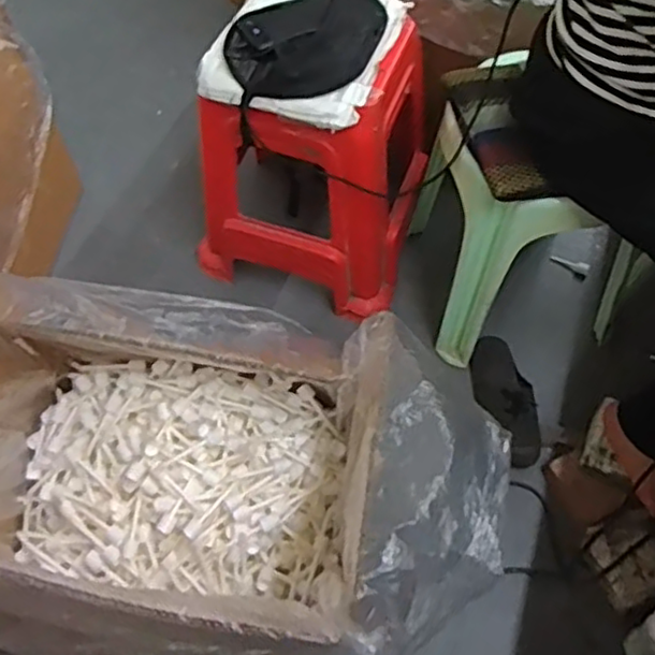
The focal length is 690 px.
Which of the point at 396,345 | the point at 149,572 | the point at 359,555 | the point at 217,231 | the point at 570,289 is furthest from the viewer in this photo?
the point at 570,289

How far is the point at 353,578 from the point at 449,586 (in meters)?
0.145

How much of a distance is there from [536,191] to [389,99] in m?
0.275

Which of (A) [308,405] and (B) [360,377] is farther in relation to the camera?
(A) [308,405]

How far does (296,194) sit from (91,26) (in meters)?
0.857

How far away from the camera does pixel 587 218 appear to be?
907 mm

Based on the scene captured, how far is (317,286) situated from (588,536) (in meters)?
0.609

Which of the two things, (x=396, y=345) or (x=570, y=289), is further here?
(x=570, y=289)

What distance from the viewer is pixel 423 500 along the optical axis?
0.670 meters

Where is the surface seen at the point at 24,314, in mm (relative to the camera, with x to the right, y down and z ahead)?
(-341, -23, 818)

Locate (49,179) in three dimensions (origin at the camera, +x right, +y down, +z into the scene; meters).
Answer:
(-0.502, -0.277, 1.271)

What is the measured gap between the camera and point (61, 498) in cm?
93.0

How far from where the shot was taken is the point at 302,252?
119.7 centimetres

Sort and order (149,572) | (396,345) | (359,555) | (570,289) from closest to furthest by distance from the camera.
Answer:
(359,555)
(396,345)
(149,572)
(570,289)

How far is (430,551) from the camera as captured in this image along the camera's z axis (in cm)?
66.3

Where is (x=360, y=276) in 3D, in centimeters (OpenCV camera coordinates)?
(6.0, -9.7, 122.1)

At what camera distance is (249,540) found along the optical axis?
88.3 centimetres

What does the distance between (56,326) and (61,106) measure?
1.083m

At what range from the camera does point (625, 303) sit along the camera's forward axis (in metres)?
1.229

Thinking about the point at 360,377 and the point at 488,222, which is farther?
the point at 488,222

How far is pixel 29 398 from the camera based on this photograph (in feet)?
2.972

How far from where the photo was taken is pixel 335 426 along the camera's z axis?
0.964m

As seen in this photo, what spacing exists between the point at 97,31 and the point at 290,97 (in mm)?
1089
